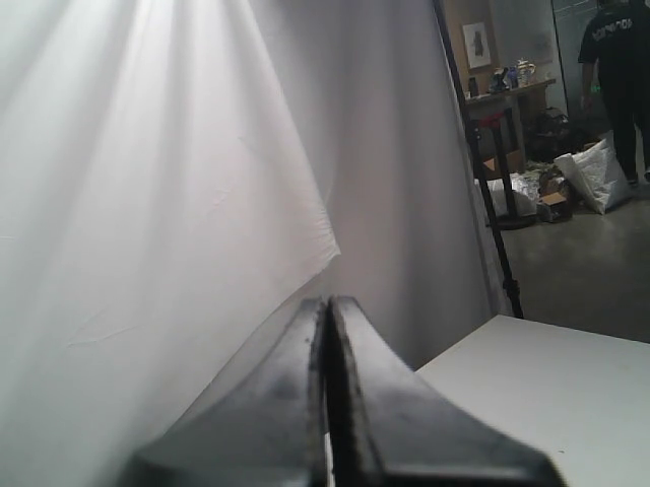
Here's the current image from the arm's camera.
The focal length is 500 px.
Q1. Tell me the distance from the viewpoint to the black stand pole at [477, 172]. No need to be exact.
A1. 1.18 metres

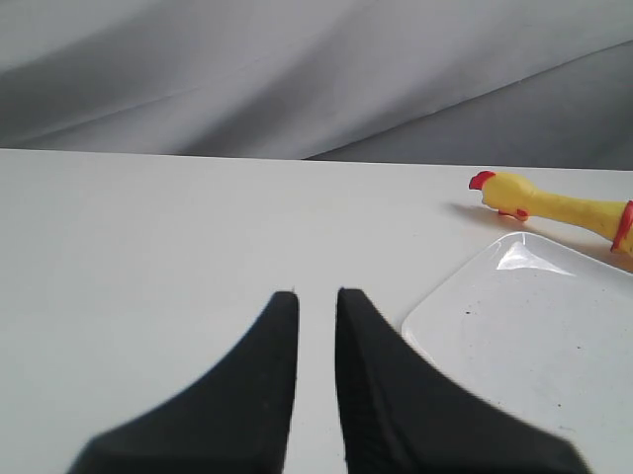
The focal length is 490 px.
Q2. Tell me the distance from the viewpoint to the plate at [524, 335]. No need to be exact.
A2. 0.38 metres

